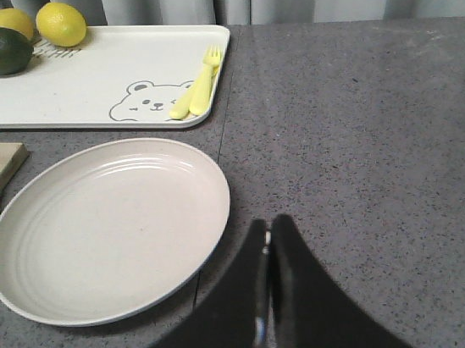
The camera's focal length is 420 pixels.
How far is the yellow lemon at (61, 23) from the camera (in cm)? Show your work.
Physical size ≈ 6.5 cm
Edges: (61, 2), (61, 46)
Apparent size = 46 − 2 = 44 px
Depth = focal length × physical size / apparent size = 420 × 6.5 / 44 = 62.0 cm
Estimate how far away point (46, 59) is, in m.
0.633
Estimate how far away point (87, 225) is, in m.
0.382
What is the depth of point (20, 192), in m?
0.385
